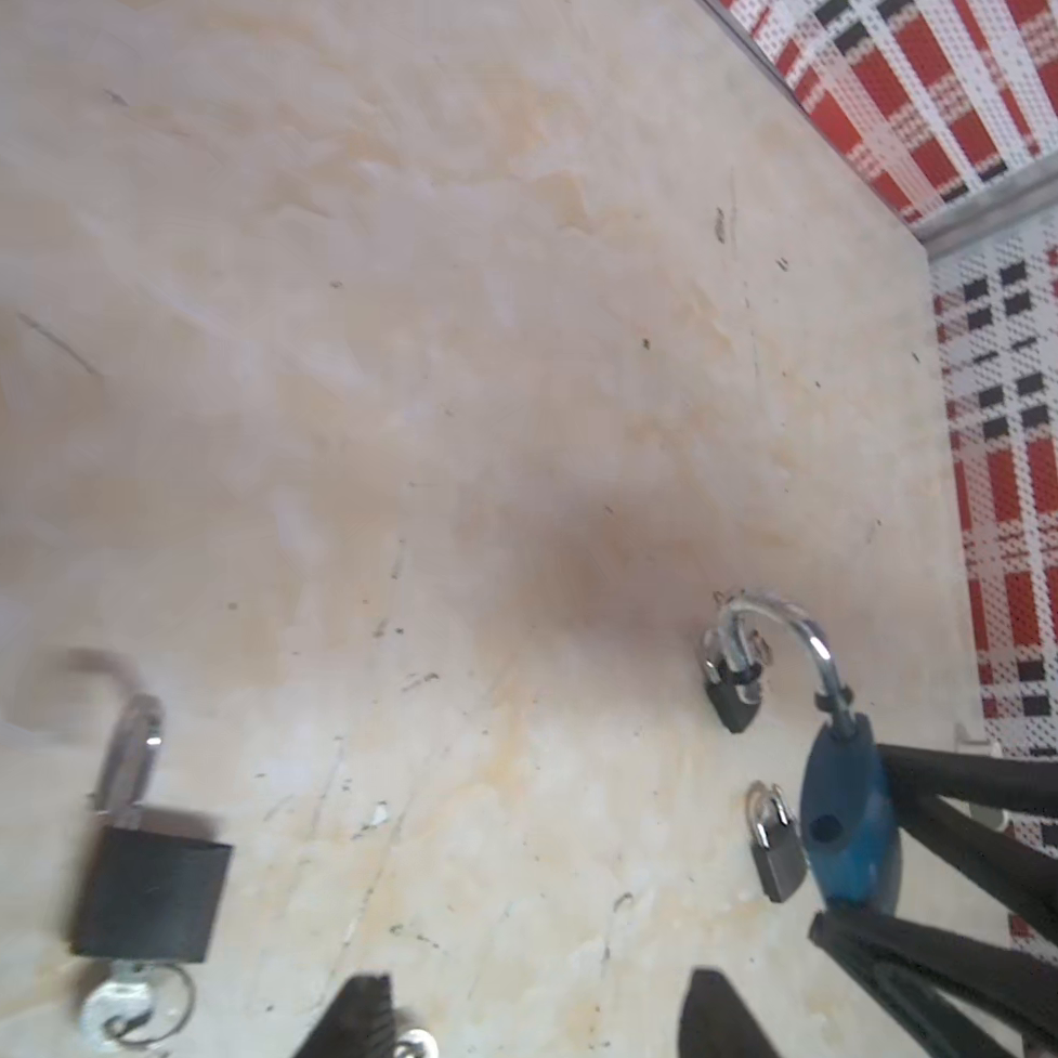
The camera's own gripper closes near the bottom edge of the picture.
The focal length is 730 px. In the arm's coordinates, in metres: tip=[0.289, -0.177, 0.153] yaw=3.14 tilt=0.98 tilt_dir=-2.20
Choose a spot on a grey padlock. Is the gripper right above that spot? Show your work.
Grey padlock: pixel (774, 832)
Spot straight below the gripper: (187, 922)
Offset right in the image ≈ 0.299 m
Offset up in the image ≈ 0.016 m
Image right, in the arm's axes = (cos(yaw), sin(yaw)) = (cos(3.14), sin(3.14)) = (-1.000, 0.002)
Image up, in the arm's axes = (-sin(yaw), cos(yaw)) = (-0.002, -1.000)
Move = offset right × image right + offset up × image up = 0.299 × (-1.000, 0.002) + 0.016 × (-0.002, -1.000) = (-0.299, -0.015) m
New position = tip + move = (0.289, -0.177) + (-0.299, -0.015) = (-0.010, -0.192) m
Length of the move = √((-0.299)² + (-0.015)²) = 0.299 m
Lined up (within 0.02 m)? 0.299 ≥ 0.02, so no
